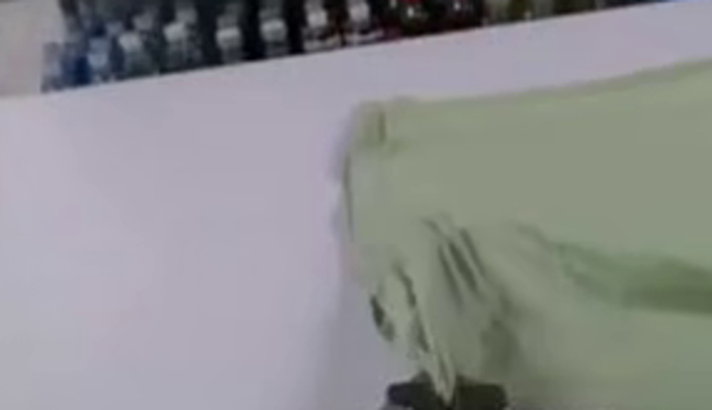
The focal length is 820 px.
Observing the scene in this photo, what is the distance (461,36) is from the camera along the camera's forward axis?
582 mm

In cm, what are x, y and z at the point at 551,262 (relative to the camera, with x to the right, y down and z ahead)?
(7.9, 2.3, 33.0)

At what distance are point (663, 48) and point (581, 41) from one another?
54 mm

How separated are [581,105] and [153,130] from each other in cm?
26.9

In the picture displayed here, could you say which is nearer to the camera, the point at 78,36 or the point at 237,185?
the point at 237,185

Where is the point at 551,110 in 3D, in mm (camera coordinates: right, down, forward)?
(112, -54, 463)

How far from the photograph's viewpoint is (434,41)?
581mm

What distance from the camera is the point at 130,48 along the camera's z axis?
51.43 inches

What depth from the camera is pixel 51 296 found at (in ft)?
1.323

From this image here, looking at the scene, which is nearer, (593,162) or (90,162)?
(593,162)

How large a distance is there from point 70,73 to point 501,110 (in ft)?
3.420

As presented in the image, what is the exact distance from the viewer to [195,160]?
0.491 meters

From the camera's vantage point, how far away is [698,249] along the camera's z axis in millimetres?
345

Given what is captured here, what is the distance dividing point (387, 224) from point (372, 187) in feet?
0.123

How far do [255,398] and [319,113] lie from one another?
236 millimetres

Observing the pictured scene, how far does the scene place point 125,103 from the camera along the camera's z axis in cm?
57.6

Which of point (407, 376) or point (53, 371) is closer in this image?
point (407, 376)

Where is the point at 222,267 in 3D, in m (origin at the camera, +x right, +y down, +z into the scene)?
(-0.063, 0.030, 0.399)

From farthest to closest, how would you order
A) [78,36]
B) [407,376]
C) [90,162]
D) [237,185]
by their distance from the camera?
1. [78,36]
2. [90,162]
3. [237,185]
4. [407,376]

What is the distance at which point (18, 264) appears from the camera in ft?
1.415

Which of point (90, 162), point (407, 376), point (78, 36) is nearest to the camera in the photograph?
point (407, 376)

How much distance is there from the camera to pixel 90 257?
1.399ft

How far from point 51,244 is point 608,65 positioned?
342 millimetres
